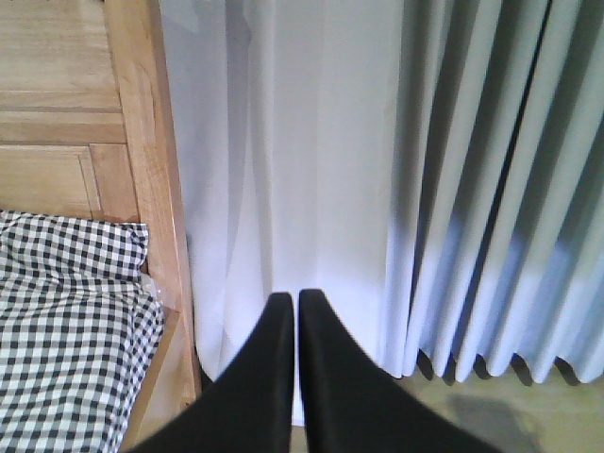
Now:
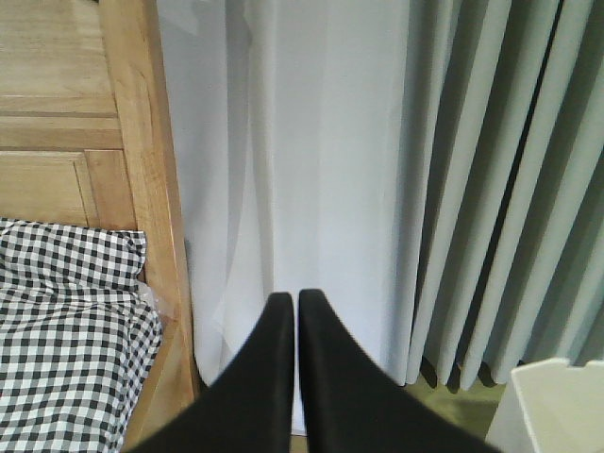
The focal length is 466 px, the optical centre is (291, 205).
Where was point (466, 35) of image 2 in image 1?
[459, 34]
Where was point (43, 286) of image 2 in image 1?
[49, 276]
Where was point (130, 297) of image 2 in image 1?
[133, 287]
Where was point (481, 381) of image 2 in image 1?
[476, 374]
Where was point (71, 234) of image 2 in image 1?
[76, 226]
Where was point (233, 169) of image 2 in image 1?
[233, 164]
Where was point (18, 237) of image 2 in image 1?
[25, 229]
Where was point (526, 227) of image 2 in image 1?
[519, 222]
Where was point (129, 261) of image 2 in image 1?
[132, 253]
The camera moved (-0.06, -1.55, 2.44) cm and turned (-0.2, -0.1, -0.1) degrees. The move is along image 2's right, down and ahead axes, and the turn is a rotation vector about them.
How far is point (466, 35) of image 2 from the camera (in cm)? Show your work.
In image 1: (459, 34)
Lens distortion: small
Corrected for the turn = (459, 34) rotated by (0.2, 0.1, 0.1) degrees = (460, 32)
Disparity in x = 460 − 466 = -6 px, too small to triangulate
Depth ≈ 85.2 cm
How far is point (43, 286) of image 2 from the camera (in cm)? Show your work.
In image 1: (49, 276)
Lens distortion: small
Corrected for the turn = (49, 276) rotated by (0.2, 0.1, 0.1) degrees = (50, 274)
Disparity in y = 274 − 286 = -12 px
Pixels from centre = 274 − 205 = 69 px
Depth = (focal length × move down − pixels from centre × move ahead) ÷ disparity = (466 × (-1.55) − 69 × 2.44) ÷ (-12) = (-722.3 − 168.36) ÷ (-12) = -890.66 ÷ (-12) = 74.2 cm
